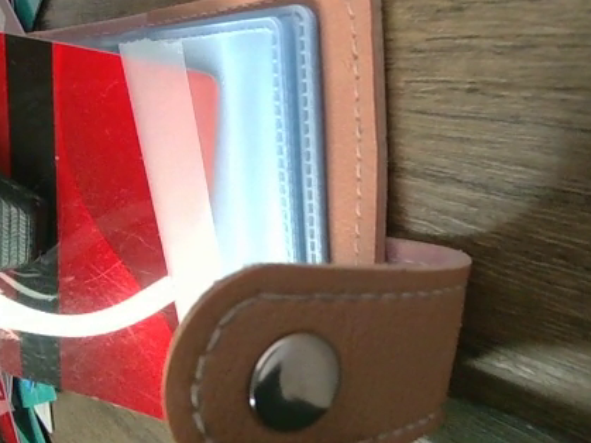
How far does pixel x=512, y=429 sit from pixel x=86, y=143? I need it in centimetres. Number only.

9.2

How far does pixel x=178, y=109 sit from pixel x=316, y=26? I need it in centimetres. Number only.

3.2

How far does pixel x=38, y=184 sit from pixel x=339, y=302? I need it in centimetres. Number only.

8.7

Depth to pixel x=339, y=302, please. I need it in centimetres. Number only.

5.9

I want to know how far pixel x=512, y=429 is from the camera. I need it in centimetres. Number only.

6.8

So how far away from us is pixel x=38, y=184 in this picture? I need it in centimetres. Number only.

12.0

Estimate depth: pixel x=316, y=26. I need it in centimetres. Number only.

8.0

